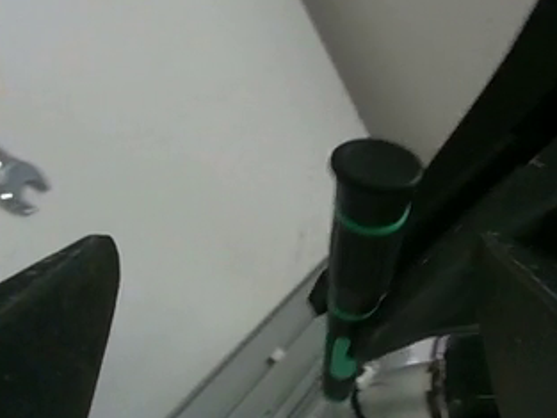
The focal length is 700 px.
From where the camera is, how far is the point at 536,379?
0.106 m

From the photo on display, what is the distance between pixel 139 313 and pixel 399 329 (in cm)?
30.5

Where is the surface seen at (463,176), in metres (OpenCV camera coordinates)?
(0.052, -0.009, 0.193)

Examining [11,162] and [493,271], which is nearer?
[493,271]

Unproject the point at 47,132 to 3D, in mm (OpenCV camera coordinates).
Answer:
(-146, -49, 448)

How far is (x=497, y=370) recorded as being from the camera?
0.131 meters

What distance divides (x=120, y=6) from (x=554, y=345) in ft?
1.638

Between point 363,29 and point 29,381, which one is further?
point 363,29

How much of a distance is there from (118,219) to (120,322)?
0.225 feet

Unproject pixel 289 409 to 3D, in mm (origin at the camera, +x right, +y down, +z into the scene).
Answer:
(9, 155, 549)

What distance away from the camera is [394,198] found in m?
0.150

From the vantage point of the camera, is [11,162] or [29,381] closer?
[29,381]

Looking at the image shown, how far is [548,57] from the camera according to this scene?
193mm

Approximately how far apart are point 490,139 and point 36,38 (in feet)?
1.180

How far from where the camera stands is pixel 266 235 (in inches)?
23.35

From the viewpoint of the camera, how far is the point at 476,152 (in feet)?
0.640

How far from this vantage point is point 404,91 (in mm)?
823

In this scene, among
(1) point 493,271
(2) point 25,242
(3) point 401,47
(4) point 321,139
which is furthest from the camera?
(3) point 401,47

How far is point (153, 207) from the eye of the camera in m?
0.500

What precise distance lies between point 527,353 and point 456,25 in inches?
27.89

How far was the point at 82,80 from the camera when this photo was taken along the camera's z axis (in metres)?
0.483

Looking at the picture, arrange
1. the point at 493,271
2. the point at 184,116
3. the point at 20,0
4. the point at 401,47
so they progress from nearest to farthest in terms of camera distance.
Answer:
the point at 493,271
the point at 20,0
the point at 184,116
the point at 401,47

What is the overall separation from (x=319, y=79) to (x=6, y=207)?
0.415 m
